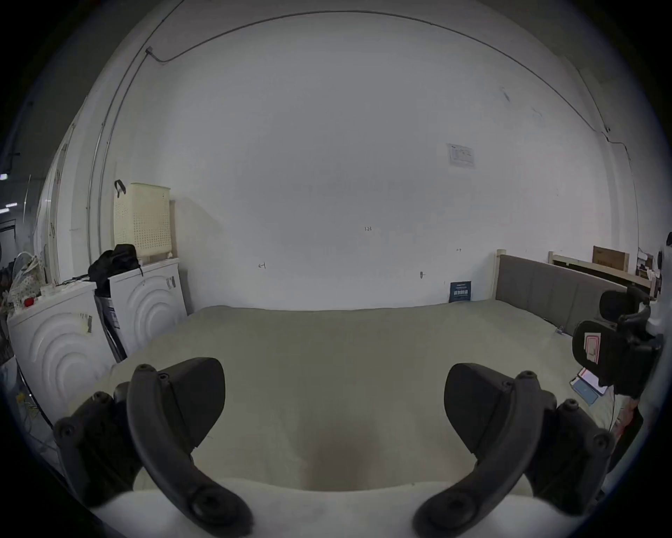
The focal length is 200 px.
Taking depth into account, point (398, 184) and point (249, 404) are 1211 mm apart.
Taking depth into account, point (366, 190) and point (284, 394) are 1035 mm apart.
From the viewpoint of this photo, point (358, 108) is 952 mm away.
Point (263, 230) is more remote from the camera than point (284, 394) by 625 mm.
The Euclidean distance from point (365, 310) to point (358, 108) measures 1226 mm.
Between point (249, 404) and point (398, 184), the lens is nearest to point (249, 404).
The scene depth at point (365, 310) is 1091 mm.
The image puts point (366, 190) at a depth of 1054 mm.
